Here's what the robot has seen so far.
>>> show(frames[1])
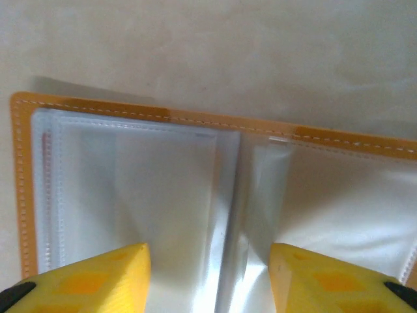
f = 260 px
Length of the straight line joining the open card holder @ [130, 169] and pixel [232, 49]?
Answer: Approx. 2 in.
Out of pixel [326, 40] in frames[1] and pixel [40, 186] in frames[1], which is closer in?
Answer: Pixel [326, 40] in frames[1].
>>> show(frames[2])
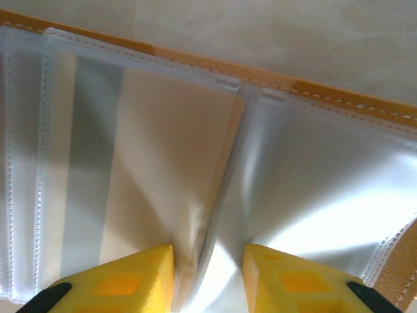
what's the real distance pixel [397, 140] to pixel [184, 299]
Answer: Approx. 4 in.
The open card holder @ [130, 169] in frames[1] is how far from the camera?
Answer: Approx. 4 in.
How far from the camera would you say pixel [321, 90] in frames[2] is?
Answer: Approx. 3 in.
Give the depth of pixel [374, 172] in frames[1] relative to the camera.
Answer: Approx. 3 in.
